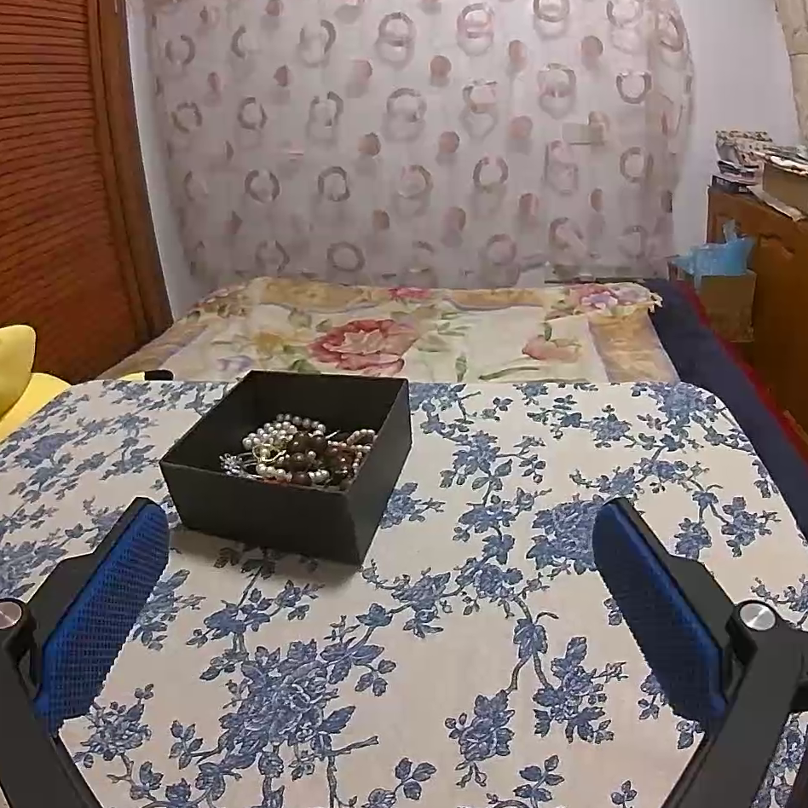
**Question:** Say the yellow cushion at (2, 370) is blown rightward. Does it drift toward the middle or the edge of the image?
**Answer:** the middle

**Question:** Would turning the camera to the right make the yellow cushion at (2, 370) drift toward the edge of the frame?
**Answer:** yes

